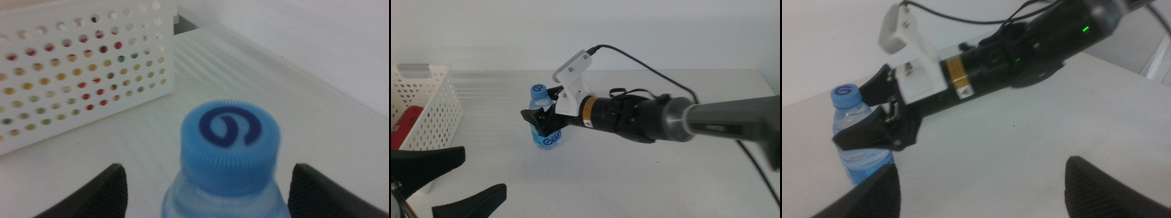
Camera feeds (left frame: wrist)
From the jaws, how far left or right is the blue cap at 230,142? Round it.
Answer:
3 cm to the right
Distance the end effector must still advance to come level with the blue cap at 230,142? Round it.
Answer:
17 cm
